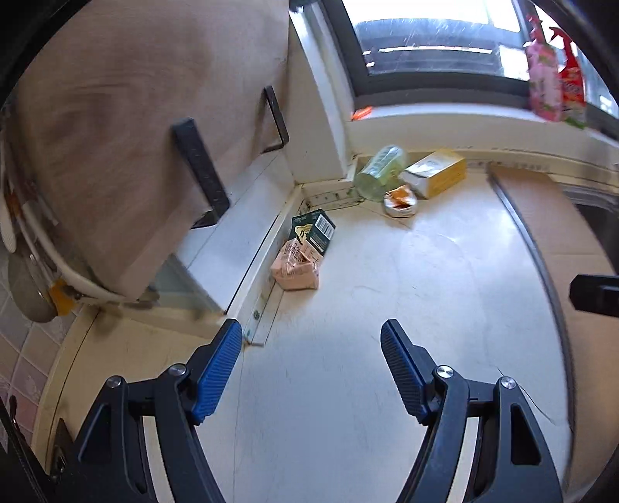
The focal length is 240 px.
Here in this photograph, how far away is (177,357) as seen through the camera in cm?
26.4

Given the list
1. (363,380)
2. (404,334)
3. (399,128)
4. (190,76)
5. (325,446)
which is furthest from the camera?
(399,128)

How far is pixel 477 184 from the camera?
0.321 m

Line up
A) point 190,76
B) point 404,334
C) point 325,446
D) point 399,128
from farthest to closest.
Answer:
point 399,128, point 325,446, point 190,76, point 404,334

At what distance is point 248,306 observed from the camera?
26.4cm

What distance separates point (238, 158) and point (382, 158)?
0.758 feet

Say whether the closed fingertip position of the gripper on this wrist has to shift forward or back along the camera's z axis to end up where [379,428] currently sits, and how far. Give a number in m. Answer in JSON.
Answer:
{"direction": "forward", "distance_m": 0.022}

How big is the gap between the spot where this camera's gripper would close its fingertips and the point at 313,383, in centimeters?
10.3

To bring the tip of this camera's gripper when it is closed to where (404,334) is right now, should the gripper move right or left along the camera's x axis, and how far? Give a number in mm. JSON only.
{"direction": "right", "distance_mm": 41}

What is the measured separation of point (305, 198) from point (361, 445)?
365 millimetres

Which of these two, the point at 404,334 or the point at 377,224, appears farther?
the point at 377,224

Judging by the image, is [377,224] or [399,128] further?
[399,128]

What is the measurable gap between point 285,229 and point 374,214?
13.5 cm

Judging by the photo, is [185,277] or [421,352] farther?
[185,277]

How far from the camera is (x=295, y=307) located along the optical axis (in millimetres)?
268

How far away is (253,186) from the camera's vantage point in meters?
0.298

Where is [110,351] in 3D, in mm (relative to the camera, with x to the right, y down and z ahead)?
(-367, 165, 310)

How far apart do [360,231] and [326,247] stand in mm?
56

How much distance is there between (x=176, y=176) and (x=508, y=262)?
341 millimetres

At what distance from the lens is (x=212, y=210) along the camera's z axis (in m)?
0.166

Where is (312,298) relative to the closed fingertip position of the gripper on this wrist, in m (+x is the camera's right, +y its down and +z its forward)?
(0.005, 0.006, 0.139)

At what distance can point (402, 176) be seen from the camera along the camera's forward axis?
334 millimetres

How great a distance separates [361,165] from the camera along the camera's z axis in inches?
16.92

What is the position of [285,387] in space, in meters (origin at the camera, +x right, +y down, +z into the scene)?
(-0.021, 0.117, 0.205)

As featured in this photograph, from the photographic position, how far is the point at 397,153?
34.7 centimetres

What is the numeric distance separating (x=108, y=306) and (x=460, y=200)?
0.675 meters

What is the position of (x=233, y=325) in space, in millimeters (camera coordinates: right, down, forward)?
(-35, 30, 107)
